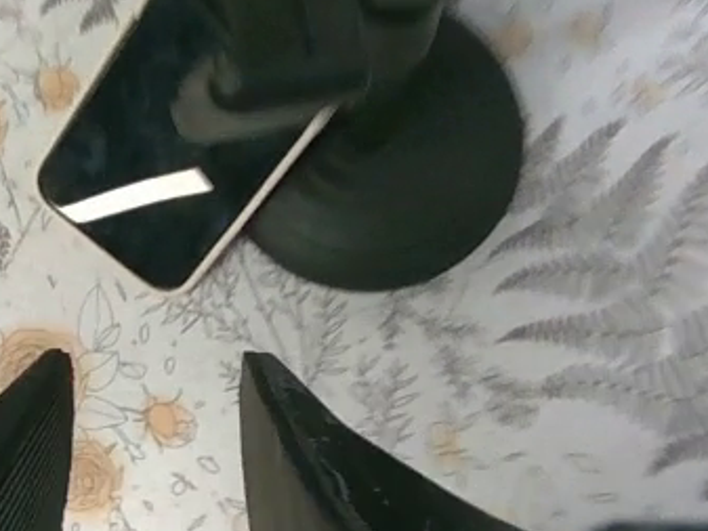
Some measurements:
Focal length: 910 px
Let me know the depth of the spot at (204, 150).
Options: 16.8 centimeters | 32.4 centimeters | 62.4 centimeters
32.4 centimeters
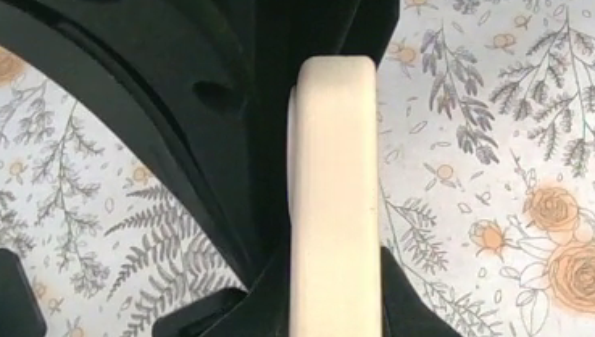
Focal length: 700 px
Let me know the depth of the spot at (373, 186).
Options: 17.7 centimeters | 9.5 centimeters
9.5 centimeters
